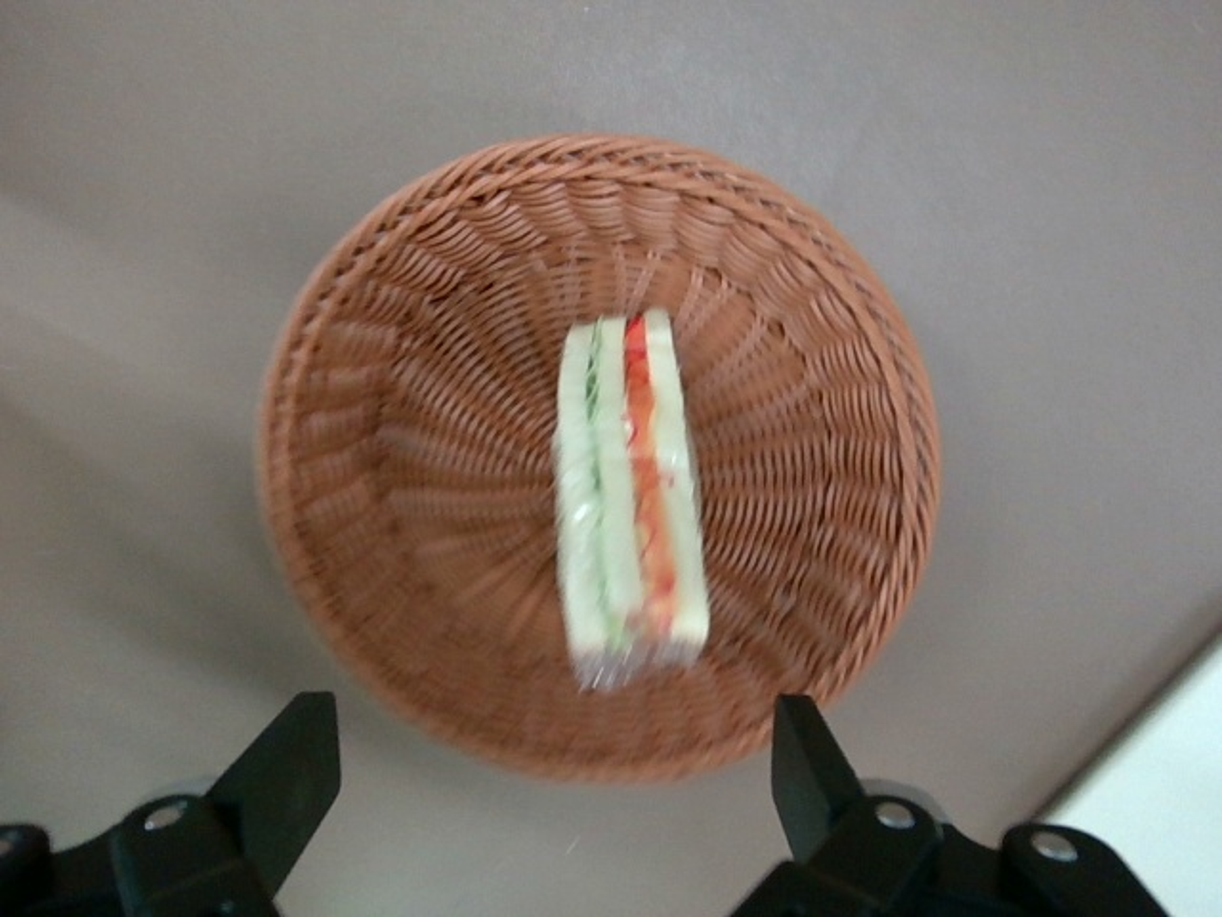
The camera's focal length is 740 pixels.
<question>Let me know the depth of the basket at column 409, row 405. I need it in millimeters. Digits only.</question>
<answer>358</answer>
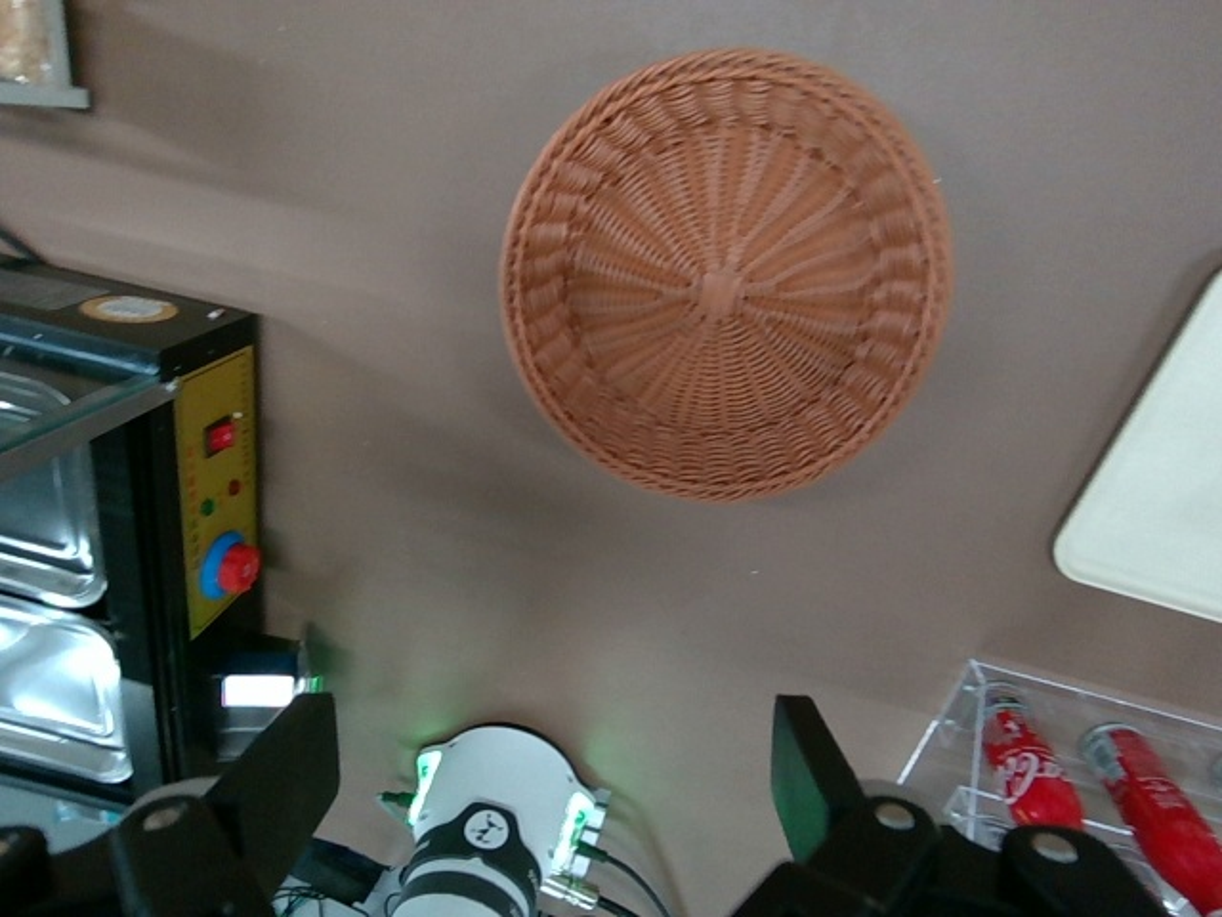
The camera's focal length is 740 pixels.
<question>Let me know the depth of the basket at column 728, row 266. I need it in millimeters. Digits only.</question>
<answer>527</answer>
